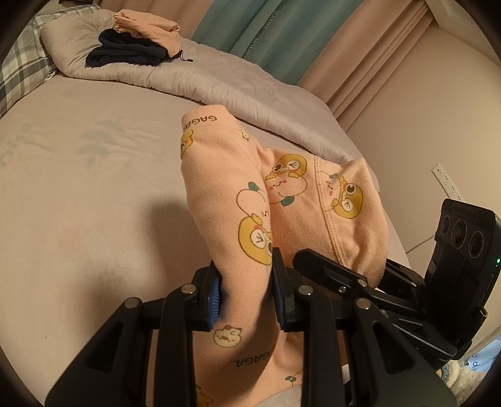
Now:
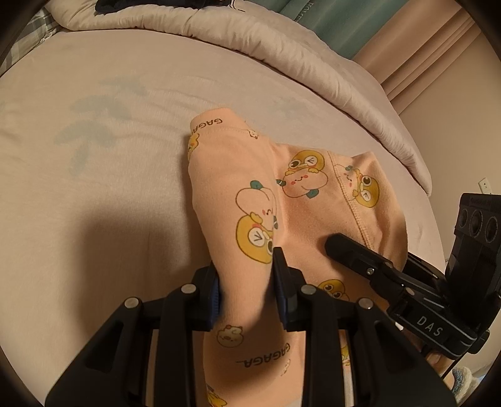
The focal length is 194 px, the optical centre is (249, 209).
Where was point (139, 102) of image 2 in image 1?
[120, 135]
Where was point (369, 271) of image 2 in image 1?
moved
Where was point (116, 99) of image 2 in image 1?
[106, 133]
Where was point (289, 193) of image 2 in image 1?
hidden
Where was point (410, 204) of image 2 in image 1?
hidden
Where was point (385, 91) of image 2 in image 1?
[331, 109]
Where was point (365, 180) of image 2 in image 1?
moved
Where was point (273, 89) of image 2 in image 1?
hidden
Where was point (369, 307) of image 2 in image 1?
on the gripper
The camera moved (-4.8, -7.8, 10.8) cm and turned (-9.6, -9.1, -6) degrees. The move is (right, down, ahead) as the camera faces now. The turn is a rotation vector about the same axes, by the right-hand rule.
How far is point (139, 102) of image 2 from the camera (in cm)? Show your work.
In image 1: (120, 135)
Lens distortion: too large to triangulate
Depth ≈ 14.7 cm
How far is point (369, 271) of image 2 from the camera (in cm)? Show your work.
In image 1: it moved, so can't triangulate
Depth ≈ 11.0 cm
